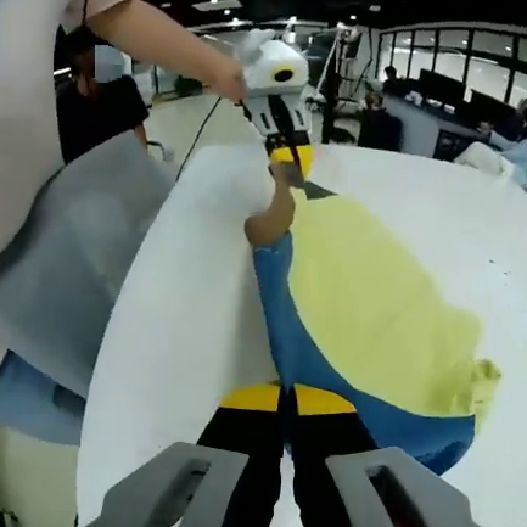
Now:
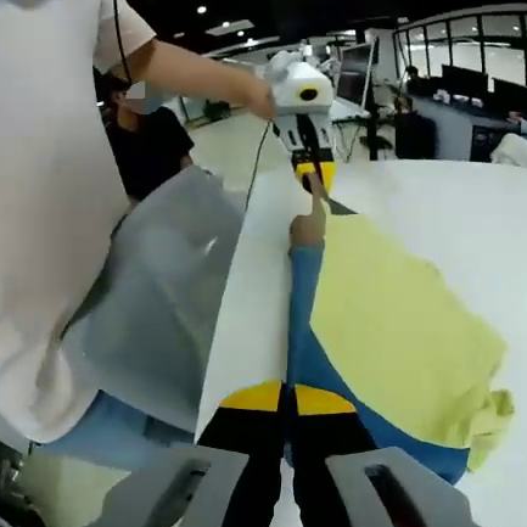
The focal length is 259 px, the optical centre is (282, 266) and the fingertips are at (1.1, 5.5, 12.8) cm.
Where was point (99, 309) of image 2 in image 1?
[17, 267]
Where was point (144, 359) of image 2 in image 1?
[58, 323]
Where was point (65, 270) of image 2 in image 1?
out of view
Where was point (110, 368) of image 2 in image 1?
[22, 328]
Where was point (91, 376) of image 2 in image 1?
[2, 335]
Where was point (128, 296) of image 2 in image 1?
[51, 257]
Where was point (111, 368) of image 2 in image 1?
[24, 329]
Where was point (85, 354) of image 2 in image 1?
out of view
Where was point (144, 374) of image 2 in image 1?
[57, 338]
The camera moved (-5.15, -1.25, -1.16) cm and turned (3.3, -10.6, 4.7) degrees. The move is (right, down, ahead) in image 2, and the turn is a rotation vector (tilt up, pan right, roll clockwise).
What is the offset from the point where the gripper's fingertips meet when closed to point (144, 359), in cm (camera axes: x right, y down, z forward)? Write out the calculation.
Match in image 1: (58, 323)
Lens distortion: too large to triangulate
Depth by eye ≈ 25.3 cm
Right of the camera ≈ -15.9 cm
Down from the camera ≈ 10.7 cm
Offset = (right, down, depth) - fingertips = (-15.9, 10.7, 25.3) - (1.1, 5.5, 12.8) = (-17.0, 5.2, 12.5) cm
Between the fingers? no
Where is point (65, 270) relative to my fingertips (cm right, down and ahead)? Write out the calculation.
Match in image 1: out of view, so can't triangulate
Depth by eye ≈ 19.8 cm
Right of the camera ≈ -22.5 cm
Down from the camera ≈ 0.5 cm
Offset = (right, down, depth) - fingertips = (-22.5, 0.5, 19.8) - (1.1, 5.5, 12.8) = (-23.6, -5.0, 7.0) cm
Between the fingers? no
